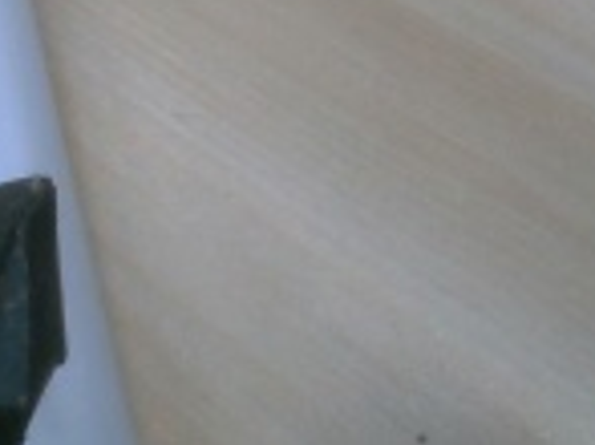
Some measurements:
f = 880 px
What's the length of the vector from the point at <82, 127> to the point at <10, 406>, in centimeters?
9.6 centimeters.
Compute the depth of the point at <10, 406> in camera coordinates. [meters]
0.081 meters.
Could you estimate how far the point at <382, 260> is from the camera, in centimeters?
15.5 centimeters.
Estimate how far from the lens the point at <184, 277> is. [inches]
6.1 inches.
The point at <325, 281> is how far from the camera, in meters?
0.153 meters.
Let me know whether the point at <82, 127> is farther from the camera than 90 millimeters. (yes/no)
Yes.
